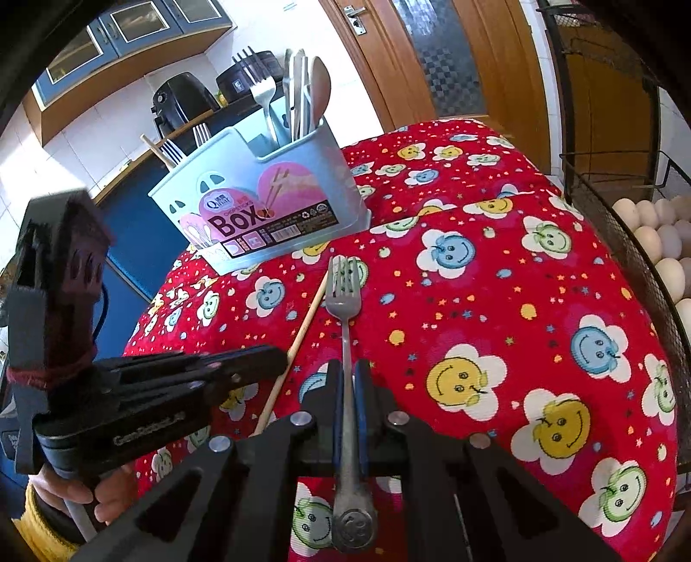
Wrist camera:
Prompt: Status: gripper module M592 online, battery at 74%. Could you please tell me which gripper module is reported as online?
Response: The gripper module reported as online is M592.

Prompt: Give me the depth of the metal fork at (345, 328). No need to be exact.
Response: 16 centimetres

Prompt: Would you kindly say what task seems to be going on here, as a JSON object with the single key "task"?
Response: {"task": "picking up or placing a fork"}

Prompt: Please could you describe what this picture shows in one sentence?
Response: A black gripper is positioned around a fork on a table covered with a smiley-flower cloth, with a chopstick and a box of utensils nearby in a kitchen.

Prompt: distance camera the blue cabinet at (129, 259)
No need to be exact.
Response: 52 centimetres

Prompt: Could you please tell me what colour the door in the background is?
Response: Brown, like wood

